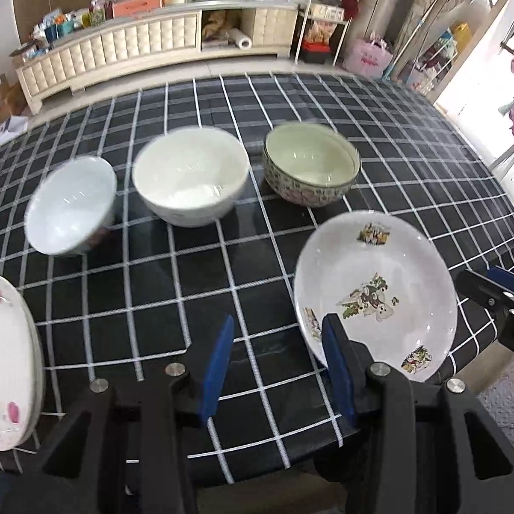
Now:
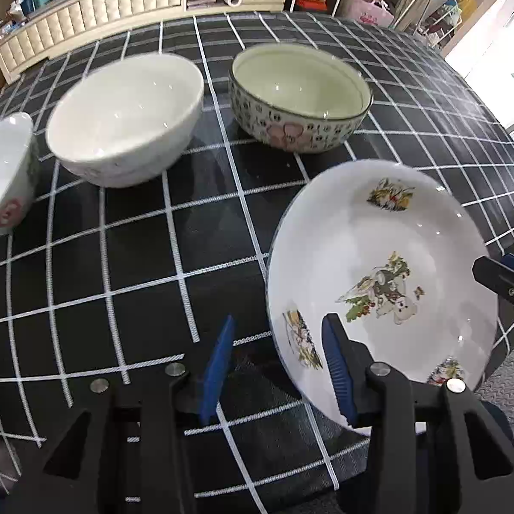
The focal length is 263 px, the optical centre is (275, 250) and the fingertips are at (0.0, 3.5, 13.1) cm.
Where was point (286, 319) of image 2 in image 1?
[305, 313]
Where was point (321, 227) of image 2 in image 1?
[326, 257]
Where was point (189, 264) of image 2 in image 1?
[238, 280]
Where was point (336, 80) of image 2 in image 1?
[337, 150]
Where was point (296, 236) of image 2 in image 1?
[310, 262]
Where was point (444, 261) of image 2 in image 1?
[414, 279]
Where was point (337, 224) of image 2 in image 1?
[336, 254]
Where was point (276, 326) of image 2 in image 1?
[301, 319]
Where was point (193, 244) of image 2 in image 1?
[239, 267]
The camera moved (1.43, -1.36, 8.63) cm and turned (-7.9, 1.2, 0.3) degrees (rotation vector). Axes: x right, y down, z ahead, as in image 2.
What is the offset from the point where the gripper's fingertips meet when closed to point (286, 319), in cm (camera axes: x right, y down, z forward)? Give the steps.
Same point in image 1: (305, 313)
Lens distortion: small
Corrected for the turn = (305, 313) rotated by (7.9, -1.2, -0.3) degrees = (299, 275)
Disparity in y = 275 - 319 = -44 px
Pixels from centre = 275 - 250 = 25 px
Depth = (focal length × move down - pixels from centre × move ahead) / disparity = (263 × (-1.36) - 25 × 8.63) / (-44) = (-357.68 - 215.75) / (-44) = -573.43 / (-44) = 13.0 cm
Right of the camera = (x - centre x) × depth / focal length = (286 - 275) × 13.0 / 263 = 0.5 cm
Down from the camera = (y - centre y) × depth / focal length = (319 - 250) × 13.0 / 263 = 3.4 cm
Offset = (right, down, depth) - fingertips = (0.5, 3.4, 13.0) - (0.0, 3.5, 13.1) = (0.5, -0.1, -0.1) cm
Would closing now pinch that exact spot? yes
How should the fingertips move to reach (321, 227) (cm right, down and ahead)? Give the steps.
Same point in image 1: (326, 257)
Lens distortion: small
Corrected for the turn = (326, 257) rotated by (7.9, -1.2, -0.3) degrees = (321, 220)
Disparity in y = 220 - 227 = -7 px, too small to triangulate
Estimated depth ≈ 15.9 cm
Right of the camera = (x - centre x) × depth / focal length = (321 - 275) × 15.9 / 263 = 2.8 cm
Down from the camera = (y - centre y) × depth / focal length = (227 - 250) × 15.9 / 263 = -1.4 cm
Offset = (right, down, depth) - fingertips = (2.8, -1.4, 15.9) - (0.0, 3.5, 13.1) = (2.8, -4.9, 2.8) cm
Would closing now pinch that exact spot? no
